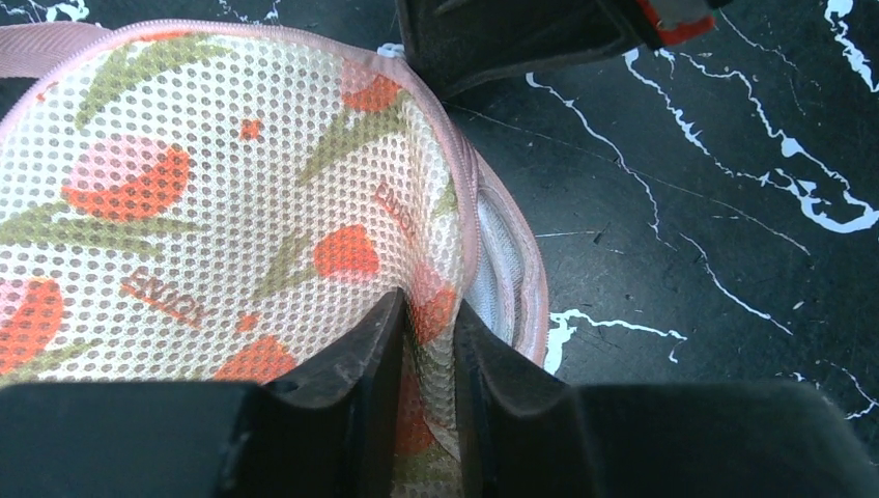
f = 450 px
Horizontally, the laundry bag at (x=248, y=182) is offset from the gripper to the left.
